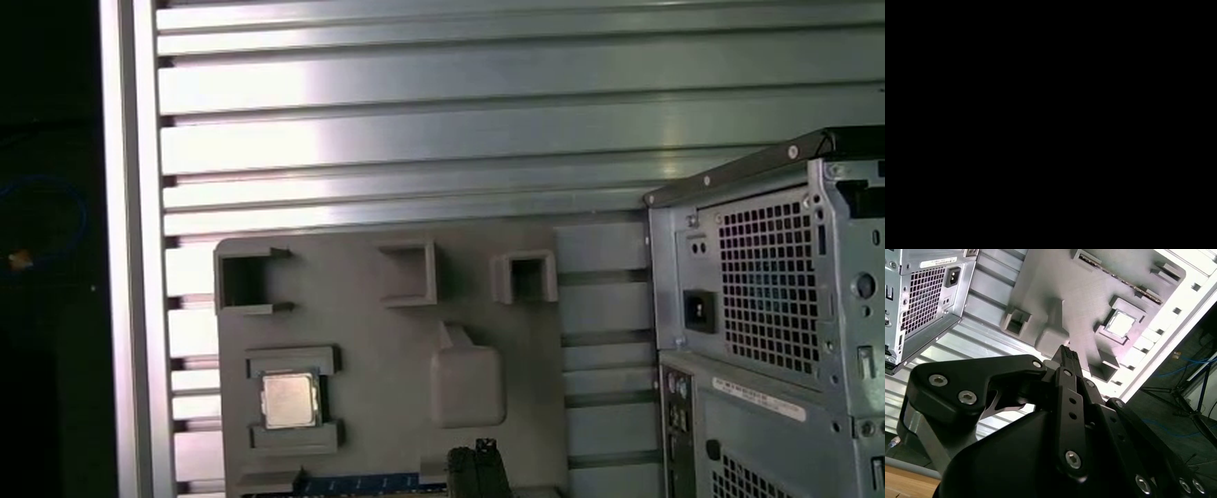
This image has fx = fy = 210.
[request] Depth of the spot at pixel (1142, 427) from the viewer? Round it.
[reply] Around 11 cm.
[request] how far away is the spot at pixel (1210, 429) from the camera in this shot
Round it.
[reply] Around 102 cm.
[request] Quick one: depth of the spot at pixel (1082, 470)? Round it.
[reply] Around 6 cm.
